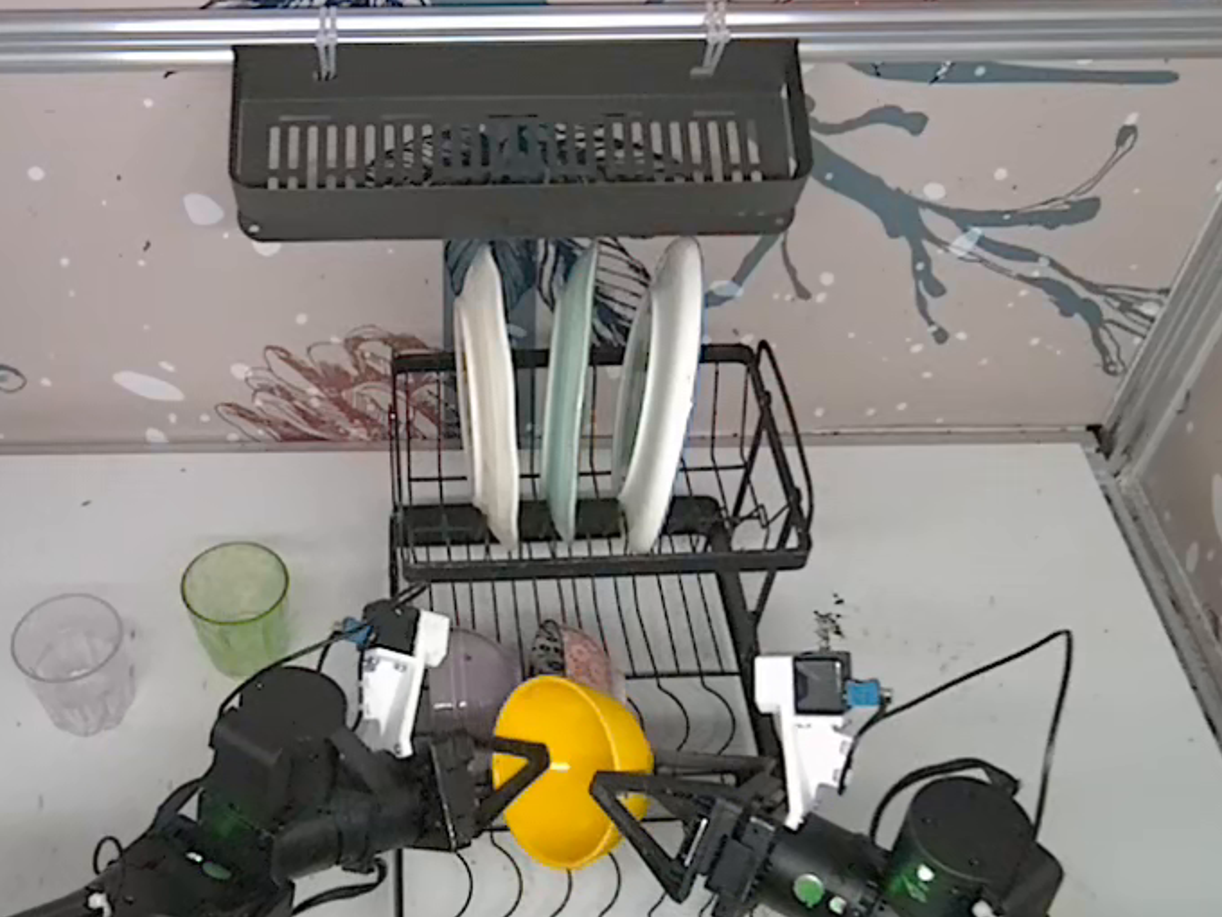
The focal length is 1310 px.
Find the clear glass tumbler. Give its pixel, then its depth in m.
(72, 648), 1.049 m
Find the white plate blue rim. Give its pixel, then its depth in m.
(660, 409), 0.770 m
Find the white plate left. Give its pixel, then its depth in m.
(478, 322), 0.787 m
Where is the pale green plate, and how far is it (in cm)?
(570, 355), 77.7 cm
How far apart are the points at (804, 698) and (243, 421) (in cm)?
71.9
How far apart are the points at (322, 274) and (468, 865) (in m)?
0.528
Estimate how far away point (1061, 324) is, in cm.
118.3
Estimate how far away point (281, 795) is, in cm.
67.2
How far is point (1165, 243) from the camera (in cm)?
111.5
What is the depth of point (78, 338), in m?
1.181
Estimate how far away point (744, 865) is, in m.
0.670
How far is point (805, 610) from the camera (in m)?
1.114
